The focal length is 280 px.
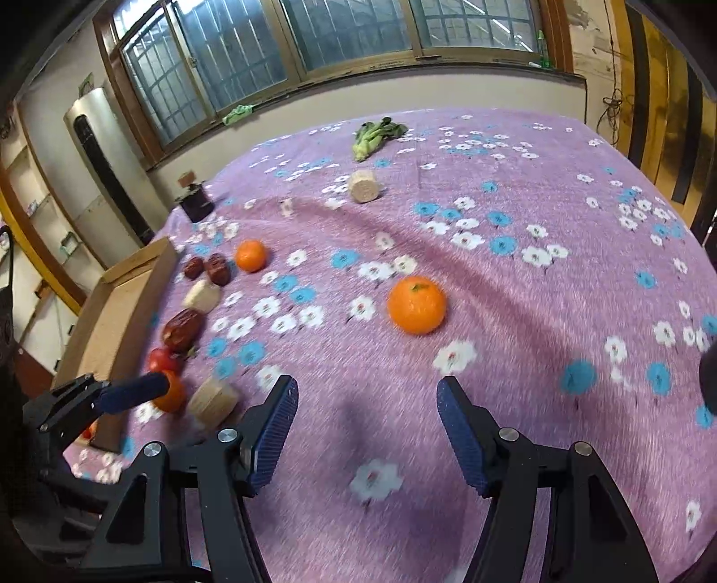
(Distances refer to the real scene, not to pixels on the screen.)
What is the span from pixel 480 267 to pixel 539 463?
0.403ft

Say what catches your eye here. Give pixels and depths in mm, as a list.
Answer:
- green leafy vegetable (374, 135): 384 mm

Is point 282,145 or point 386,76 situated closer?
point 282,145

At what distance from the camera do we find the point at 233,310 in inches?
9.03

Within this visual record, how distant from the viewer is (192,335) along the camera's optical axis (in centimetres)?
21.1

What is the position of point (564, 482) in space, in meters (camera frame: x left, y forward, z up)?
(-0.059, 0.053, -0.052)

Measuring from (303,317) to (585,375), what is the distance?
18.9 cm

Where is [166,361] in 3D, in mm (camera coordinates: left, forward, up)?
(167, 184, -44)

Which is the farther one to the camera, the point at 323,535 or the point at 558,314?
the point at 558,314

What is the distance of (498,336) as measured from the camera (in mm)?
151

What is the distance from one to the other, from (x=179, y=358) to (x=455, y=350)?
226 mm

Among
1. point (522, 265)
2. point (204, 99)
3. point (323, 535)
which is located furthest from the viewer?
point (204, 99)

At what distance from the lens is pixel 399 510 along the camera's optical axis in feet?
0.359

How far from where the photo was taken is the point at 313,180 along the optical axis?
0.365 meters

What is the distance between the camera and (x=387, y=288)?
0.200 metres

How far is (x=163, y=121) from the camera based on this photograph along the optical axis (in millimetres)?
1301

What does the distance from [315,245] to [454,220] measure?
130 mm

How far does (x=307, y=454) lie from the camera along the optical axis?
139 millimetres
